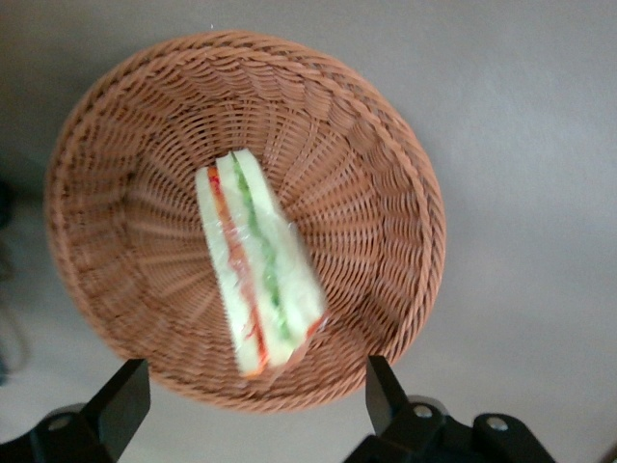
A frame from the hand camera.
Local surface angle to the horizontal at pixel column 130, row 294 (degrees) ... 57
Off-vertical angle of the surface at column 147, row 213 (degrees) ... 86
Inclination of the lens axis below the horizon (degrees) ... 70
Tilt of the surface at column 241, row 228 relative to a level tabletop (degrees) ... 45
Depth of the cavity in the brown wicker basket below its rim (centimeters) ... 4.1
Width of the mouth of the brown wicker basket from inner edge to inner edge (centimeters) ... 27.2
